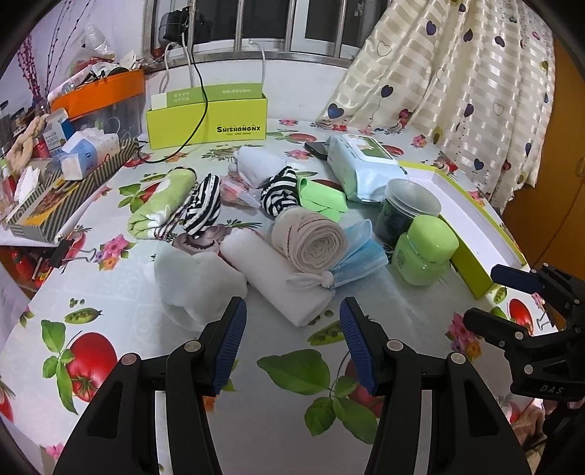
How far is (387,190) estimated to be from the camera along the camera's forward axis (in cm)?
22.7

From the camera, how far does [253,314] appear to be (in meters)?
0.173

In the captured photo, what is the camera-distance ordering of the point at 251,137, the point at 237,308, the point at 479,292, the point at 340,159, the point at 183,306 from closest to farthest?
the point at 237,308, the point at 183,306, the point at 479,292, the point at 340,159, the point at 251,137

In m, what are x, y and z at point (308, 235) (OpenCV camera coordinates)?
(0.012, -0.007, 0.160)

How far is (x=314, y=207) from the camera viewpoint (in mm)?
259

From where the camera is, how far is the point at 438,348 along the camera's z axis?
0.155m

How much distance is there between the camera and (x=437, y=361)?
6.6 cm

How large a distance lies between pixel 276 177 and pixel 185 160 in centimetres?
22.7

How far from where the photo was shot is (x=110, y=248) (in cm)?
20.3

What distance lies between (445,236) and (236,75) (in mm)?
631

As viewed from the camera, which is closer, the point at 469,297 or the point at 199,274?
the point at 199,274

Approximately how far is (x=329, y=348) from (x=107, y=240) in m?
0.274

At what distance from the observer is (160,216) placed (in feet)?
0.662

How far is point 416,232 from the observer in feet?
0.585

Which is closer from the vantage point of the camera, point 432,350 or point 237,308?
point 237,308

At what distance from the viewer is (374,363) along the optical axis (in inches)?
2.72

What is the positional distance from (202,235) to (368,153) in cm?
23.9

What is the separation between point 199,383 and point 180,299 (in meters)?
0.079

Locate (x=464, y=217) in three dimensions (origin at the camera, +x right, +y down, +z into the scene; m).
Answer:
(0.317, -0.052, 0.320)

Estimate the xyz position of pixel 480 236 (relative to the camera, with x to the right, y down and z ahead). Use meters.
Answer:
(0.325, -0.016, 0.283)

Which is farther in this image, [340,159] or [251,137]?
[251,137]

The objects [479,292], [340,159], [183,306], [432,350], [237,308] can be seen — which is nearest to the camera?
[237,308]

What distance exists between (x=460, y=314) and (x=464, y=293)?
35 millimetres
